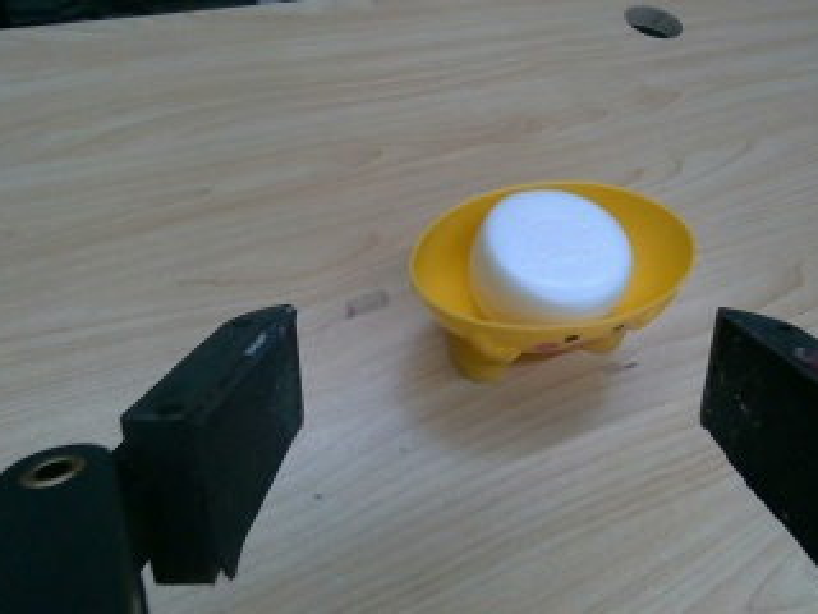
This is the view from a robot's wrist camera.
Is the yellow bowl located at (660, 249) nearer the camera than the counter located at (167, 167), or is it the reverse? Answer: yellow bowl
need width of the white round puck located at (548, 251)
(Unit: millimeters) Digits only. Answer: 65
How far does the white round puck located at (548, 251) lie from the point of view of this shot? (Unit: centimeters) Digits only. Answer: 21.9
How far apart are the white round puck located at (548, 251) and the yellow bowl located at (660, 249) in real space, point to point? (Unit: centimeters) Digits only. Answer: 6.3
